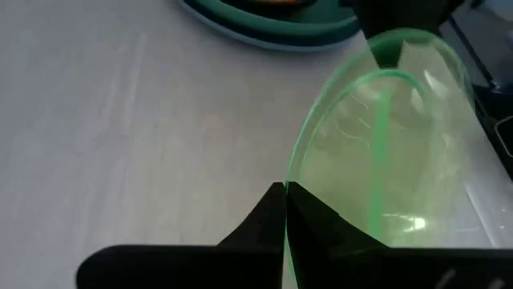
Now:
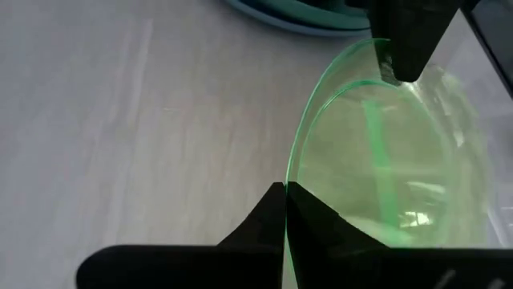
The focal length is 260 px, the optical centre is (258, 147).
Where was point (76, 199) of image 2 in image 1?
[72, 205]
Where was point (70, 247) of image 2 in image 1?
[65, 249]
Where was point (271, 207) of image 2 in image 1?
on the gripper
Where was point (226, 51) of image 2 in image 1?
[214, 65]
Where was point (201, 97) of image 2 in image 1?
[190, 108]
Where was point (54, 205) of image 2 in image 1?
[51, 210]
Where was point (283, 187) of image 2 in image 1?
on the gripper
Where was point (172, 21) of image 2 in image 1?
[164, 38]
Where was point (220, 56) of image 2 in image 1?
[209, 70]
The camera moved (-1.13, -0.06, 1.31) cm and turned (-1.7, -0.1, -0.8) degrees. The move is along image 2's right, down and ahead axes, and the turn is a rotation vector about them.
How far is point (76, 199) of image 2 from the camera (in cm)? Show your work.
In image 1: (72, 205)
Lens distortion: small
Without the rotation = (72, 205) rotated by (1.7, 0.1, 0.8) degrees = (73, 194)
Disparity in y = 194 - 199 = -5 px, too small to triangulate
Depth by eye ≈ 14.6 cm
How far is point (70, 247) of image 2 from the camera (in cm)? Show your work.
In image 1: (65, 249)
Lens distortion: small
Without the rotation = (65, 249) rotated by (1.7, 0.1, 0.8) degrees = (66, 237)
Disparity in y = 237 - 247 = -10 px
Pixels from centre = 237 - 147 = 90 px
Depth = (focal length * move down - pixels from centre * move ahead) / disparity = (260 * (-0.06) - 90 * 1.31) / (-10) = (-15.6 - 117.9) / (-10) = -133.5 / (-10) = 13.3 cm
